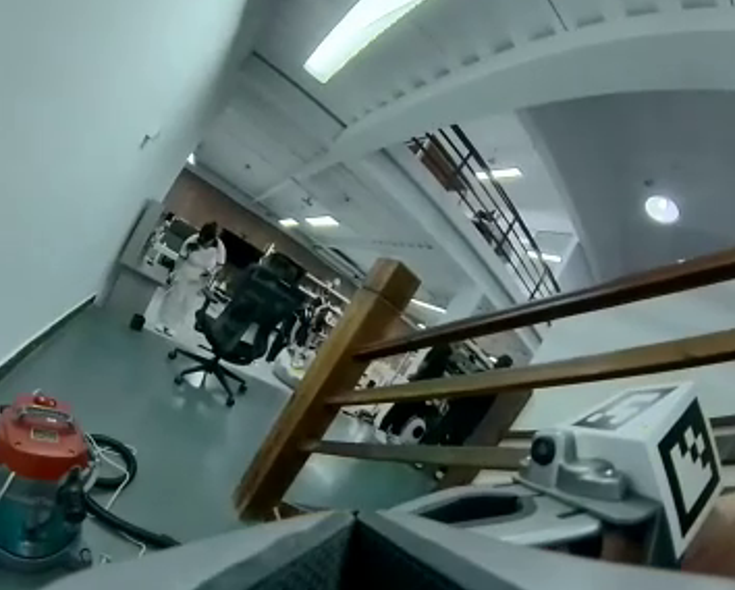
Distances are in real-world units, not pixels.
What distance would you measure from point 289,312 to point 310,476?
1.19 metres

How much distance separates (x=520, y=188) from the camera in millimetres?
4287

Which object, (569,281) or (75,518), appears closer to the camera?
(75,518)

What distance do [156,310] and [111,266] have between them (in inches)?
30.32

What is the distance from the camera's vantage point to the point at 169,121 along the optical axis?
68.28 inches

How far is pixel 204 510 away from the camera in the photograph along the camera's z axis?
3.287 feet

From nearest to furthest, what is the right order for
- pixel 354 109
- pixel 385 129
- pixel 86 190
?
pixel 86 190 → pixel 385 129 → pixel 354 109

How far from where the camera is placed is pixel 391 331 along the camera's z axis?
48.81 inches

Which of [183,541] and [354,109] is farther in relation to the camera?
[354,109]

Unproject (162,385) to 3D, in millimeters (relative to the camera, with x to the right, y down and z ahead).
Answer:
(-1338, 544, 1750)

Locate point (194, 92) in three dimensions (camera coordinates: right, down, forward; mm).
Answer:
(-1110, -1401, 1826)

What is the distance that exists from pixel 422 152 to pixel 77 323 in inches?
146.42

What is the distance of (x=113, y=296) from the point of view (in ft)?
7.49

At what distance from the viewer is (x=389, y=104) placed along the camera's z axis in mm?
2376

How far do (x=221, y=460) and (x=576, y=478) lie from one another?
5.712ft

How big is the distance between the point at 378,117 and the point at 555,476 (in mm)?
2684

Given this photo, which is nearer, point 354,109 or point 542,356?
point 542,356

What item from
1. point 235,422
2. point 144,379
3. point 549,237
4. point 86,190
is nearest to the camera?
point 86,190

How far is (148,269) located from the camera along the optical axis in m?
2.45

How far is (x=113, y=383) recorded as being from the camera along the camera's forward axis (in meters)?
1.41

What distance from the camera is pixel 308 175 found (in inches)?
165.95

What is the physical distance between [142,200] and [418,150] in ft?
9.36

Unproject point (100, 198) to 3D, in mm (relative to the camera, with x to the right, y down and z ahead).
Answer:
(-1355, -568, 1335)
